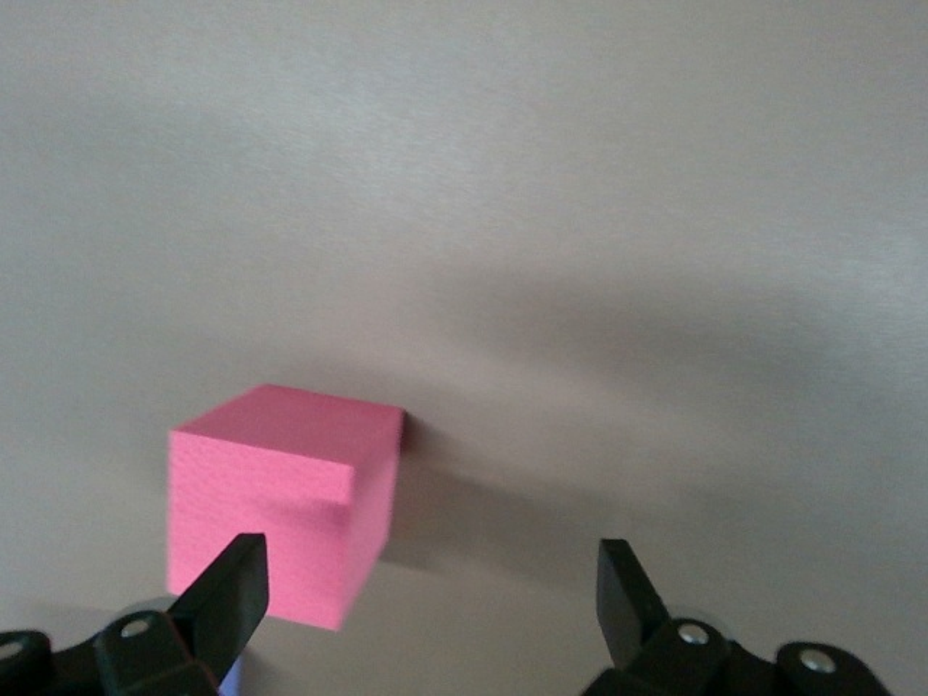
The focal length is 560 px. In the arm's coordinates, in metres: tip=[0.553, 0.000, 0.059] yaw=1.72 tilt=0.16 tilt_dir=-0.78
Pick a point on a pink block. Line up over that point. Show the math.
Pink block: at (295, 464)
Where the gripper would land: (463, 477)
Error right in the picture ≈ -0.044 m
Error up in the picture ≈ 0.027 m
Picture right, in the arm's axes = (cos(yaw), sin(yaw)) = (cos(1.72), sin(1.72)) = (-0.149, 0.989)
Picture up, in the arm's axes = (-sin(yaw), cos(yaw)) = (-0.989, -0.149)
Move = error right · picture right + error up · picture up = -0.044 · (-0.149, 0.989) + 0.027 · (-0.989, -0.149) = (-0.020, -0.048) m
New position = tip + move = (0.553, 0.000) + (-0.020, -0.048) = (0.533, -0.048) m
Length of the move = √((-0.020)² + (-0.048)²) = 0.052 m
Lined up before the move (within 0.02 m)? 0.052 ≥ 0.02, so no
